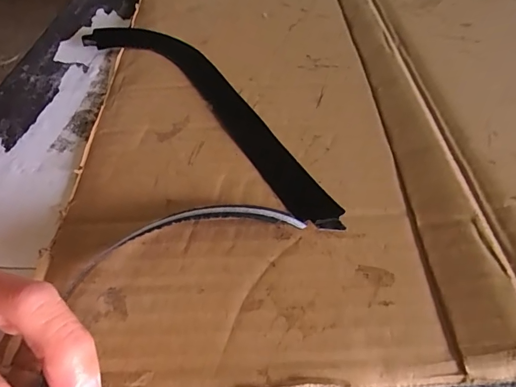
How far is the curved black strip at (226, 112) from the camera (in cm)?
22.4
